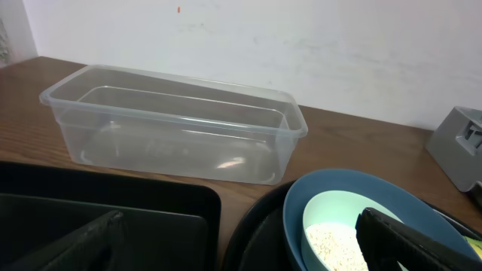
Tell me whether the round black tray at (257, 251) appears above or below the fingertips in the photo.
Below
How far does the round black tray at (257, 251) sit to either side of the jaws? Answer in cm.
1.6 cm to the right
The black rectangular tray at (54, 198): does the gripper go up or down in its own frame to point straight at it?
Down
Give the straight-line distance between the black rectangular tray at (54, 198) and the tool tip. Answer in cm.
About 27.9 cm
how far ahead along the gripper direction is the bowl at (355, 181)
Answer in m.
About 0.193 m
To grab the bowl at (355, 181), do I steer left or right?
Right
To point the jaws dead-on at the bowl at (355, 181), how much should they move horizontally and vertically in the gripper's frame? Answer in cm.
15.0 cm to the right and 12.4 cm down
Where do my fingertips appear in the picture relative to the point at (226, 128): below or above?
Below
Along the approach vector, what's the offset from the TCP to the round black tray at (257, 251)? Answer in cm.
About 10.9 cm
